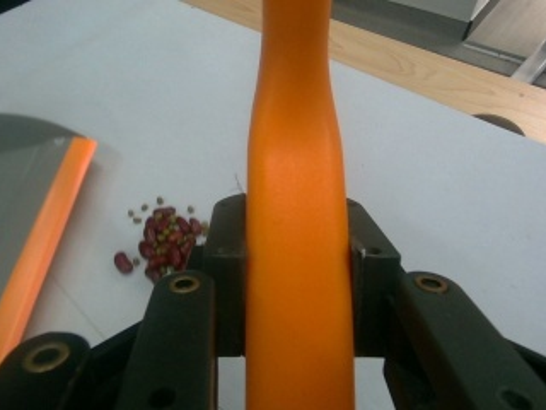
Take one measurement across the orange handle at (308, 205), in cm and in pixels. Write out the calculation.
Physical size ≈ 2.3 cm
Opposite edges: (248, 205), (345, 205)
Size in the image = 345 − 248 = 97 px
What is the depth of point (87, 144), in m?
0.282
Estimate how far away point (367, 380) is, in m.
0.188
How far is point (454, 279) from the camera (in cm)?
21.6
